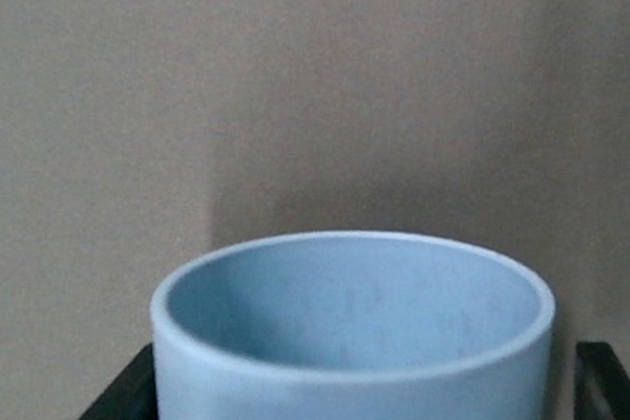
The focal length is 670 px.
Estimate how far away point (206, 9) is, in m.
0.176
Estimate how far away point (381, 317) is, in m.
0.161
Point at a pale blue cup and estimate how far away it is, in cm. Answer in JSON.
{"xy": [353, 377], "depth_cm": 10.8}
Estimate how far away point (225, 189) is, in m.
0.175
